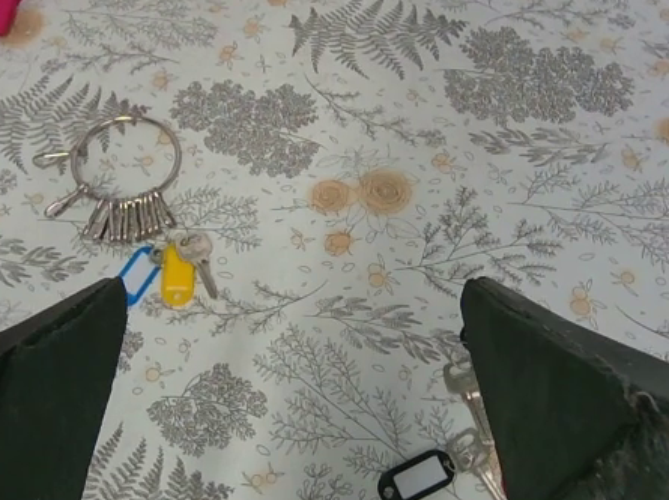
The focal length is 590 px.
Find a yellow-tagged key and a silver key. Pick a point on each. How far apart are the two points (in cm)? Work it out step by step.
Yellow-tagged key: pixel (178, 277), depth ≈ 41.2 cm
Silver key: pixel (194, 246), depth ≈ 42.7 cm
Offset in the image plane ≈ 2.2 cm
Depth offset = 42.7 - 41.2 = 1.5 cm
Total distance = √(offset in the image plane² + depth offset²) = √(2.2² + 1.5²) = 2.7 cm
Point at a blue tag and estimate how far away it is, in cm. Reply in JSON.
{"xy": [137, 277], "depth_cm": 41.7}
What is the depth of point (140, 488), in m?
0.356
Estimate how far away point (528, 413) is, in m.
0.109
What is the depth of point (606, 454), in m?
0.081
